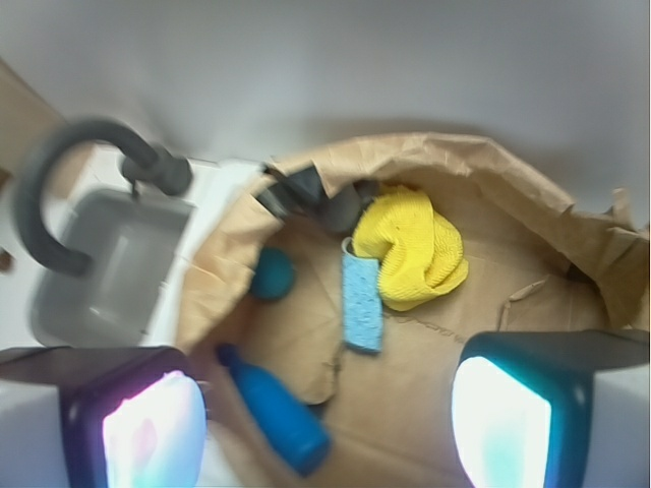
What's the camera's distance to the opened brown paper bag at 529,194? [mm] 183 mm
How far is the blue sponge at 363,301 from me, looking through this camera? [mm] 237 mm
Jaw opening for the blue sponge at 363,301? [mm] 27 mm
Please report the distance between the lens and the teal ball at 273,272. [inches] 10.0 in
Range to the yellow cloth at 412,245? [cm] 23.1 cm
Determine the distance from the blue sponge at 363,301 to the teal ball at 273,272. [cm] 7.1 cm
